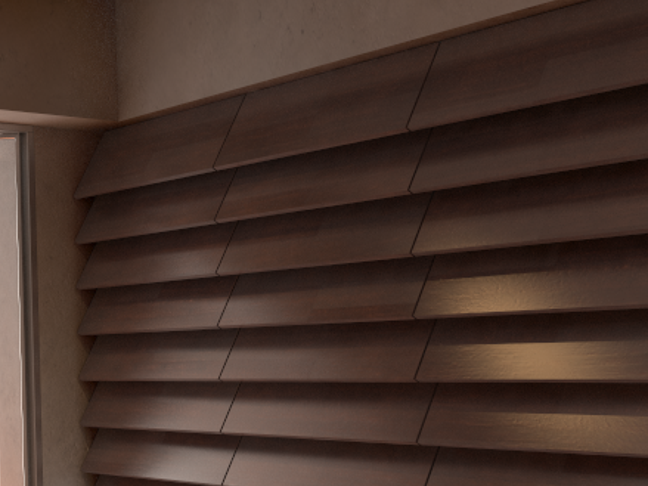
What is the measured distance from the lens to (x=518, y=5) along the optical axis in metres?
3.77

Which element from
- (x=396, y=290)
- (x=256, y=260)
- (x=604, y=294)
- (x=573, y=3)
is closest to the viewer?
(x=604, y=294)

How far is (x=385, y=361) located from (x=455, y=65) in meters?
0.92

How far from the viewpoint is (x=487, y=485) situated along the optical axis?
3749 millimetres

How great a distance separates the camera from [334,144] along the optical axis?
4238mm

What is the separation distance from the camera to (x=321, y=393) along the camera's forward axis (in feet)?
14.3

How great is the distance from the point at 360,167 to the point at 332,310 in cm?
47

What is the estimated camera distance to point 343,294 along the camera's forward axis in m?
4.25

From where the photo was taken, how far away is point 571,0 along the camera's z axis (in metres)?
3.69

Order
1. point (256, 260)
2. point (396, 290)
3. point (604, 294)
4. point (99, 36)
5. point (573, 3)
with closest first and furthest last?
point (604, 294) → point (573, 3) → point (396, 290) → point (256, 260) → point (99, 36)

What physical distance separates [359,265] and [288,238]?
32cm

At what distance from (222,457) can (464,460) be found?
3.82 feet

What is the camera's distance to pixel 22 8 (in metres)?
5.10

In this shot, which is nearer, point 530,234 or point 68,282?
point 530,234

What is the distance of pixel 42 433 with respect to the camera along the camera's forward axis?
527cm

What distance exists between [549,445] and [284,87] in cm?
174

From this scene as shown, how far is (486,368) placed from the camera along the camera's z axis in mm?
3735

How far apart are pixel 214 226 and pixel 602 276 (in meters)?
1.81

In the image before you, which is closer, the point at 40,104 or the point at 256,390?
the point at 256,390

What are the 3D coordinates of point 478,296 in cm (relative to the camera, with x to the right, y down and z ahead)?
(45, 15, 378)

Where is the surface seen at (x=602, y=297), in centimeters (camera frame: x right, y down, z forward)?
(73, 14, 344)

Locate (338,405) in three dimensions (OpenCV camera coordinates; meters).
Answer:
(0.05, 0.53, 4.26)

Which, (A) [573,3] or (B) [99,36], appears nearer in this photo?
(A) [573,3]
